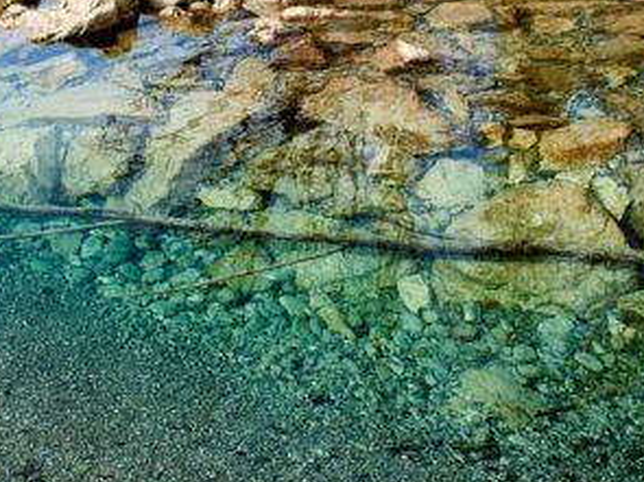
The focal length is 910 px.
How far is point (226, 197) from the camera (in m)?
3.686
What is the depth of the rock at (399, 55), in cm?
467.4
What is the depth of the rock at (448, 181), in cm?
365.8
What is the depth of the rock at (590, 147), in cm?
382.1
